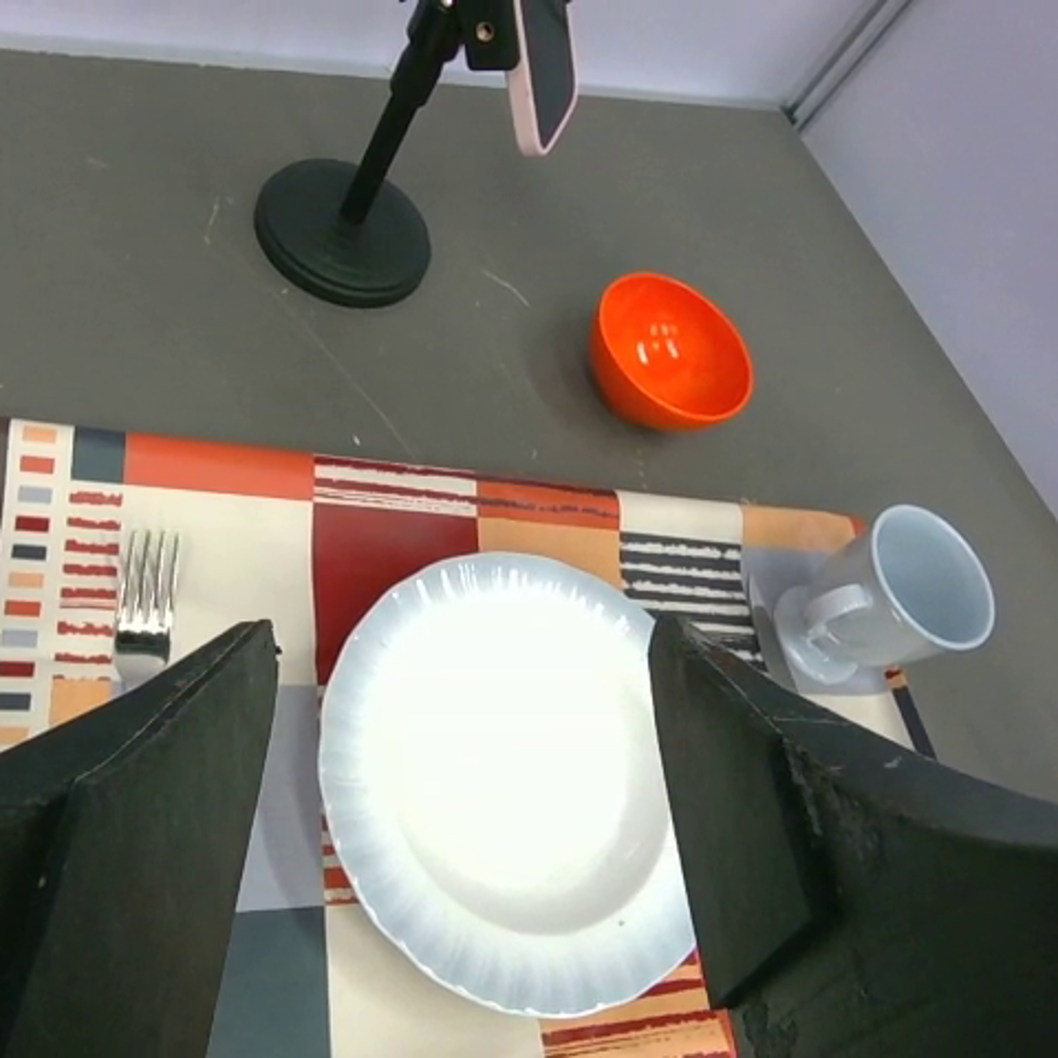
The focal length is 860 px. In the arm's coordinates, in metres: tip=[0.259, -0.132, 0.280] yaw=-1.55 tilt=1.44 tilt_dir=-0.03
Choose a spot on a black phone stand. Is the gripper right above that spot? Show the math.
Black phone stand: at (342, 232)
Spot straight below the gripper: (234, 884)
Gap right in the image ≈ 0.008 m
Gap up in the image ≈ 0.375 m
Image right, in the arm's axes = (cos(yaw), sin(yaw)) = (cos(-1.55), sin(-1.55)) = (0.021, -1.000)
Image up, in the arm's axes = (-sin(yaw), cos(yaw)) = (1.000, 0.021)
Move = gap right × image right + gap up × image up = 0.008 × (0.021, -1.000) + 0.375 × (1.000, 0.021) = (0.375, 0.000) m
New position = tip + move = (0.259, -0.132) + (0.375, 0.000) = (0.634, -0.132) m
Length of the move = √(0.375² + 0.000²) = 0.375 m
Lined up (within 0.02 m)? 0.375 ≥ 0.02, so no
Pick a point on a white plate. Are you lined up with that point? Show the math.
White plate: at (494, 794)
Spot straight below the gripper: (234, 884)
Gap right in the image ≈ 0.113 m
Gap up in the image ≈ 0.047 m
Image right, in the arm's axes = (cos(yaw), sin(yaw)) = (cos(-1.55), sin(-1.55)) = (0.021, -1.000)
Image up, in the arm's axes = (-sin(yaw), cos(yaw)) = (1.000, 0.021)
Move = gap right × image right + gap up × image up = 0.113 × (0.021, -1.000) + 0.047 × (1.000, 0.021) = (0.049, -0.112) m
New position = tip + move = (0.259, -0.132) + (0.049, -0.112) = (0.308, -0.244) m
Length of the move = √(0.049² + (-0.112)²) = 0.122 m
Lined up (within 0.02 m)? 0.122 ≥ 0.02, so no
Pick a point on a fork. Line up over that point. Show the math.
Fork: at (150, 552)
Spot straight below the gripper: (234, 884)
Gap right in the image ≈ -0.061 m
Gap up in the image ≈ 0.142 m
Image right, in the arm's axes = (cos(yaw), sin(yaw)) = (cos(-1.55), sin(-1.55)) = (0.021, -1.000)
Image up, in the arm's axes = (-sin(yaw), cos(yaw)) = (1.000, 0.021)
Move = gap right × image right + gap up × image up = -0.061 × (0.021, -1.000) + 0.142 × (1.000, 0.021) = (0.141, 0.064) m
New position = tip + move = (0.259, -0.132) + (0.141, 0.064) = (0.400, -0.068) m
Length of the move = √(0.141² + 0.064²) = 0.155 m
Lined up before the move (within 0.02 m)? 0.155 ≥ 0.02, so no
